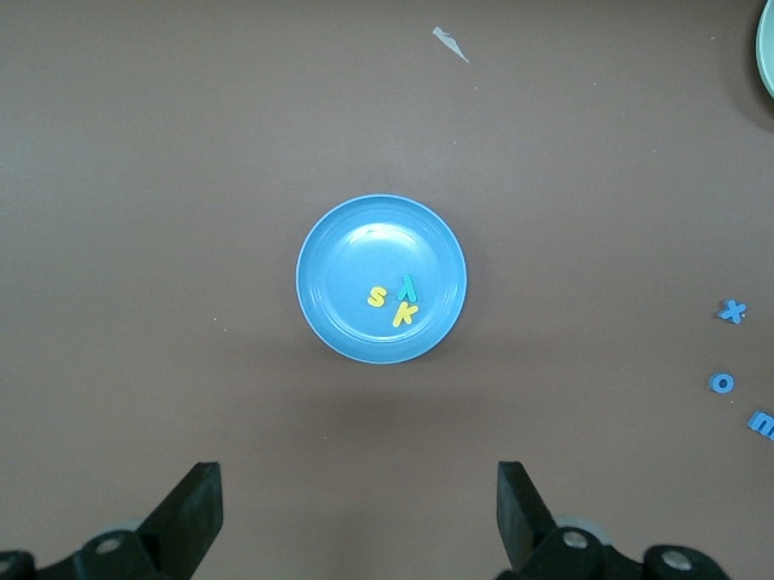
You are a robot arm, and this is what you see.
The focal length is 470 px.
the blue plate @ (380, 272) real width - 7.7 inches
the blue plate @ (380, 272) z-depth - 22.0 inches
